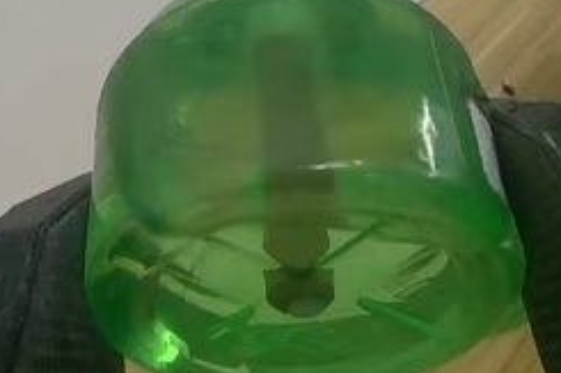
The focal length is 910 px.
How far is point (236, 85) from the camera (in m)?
0.09
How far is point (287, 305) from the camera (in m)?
0.09
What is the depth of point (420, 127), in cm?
8.4
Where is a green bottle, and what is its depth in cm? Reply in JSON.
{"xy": [303, 225], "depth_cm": 8.1}
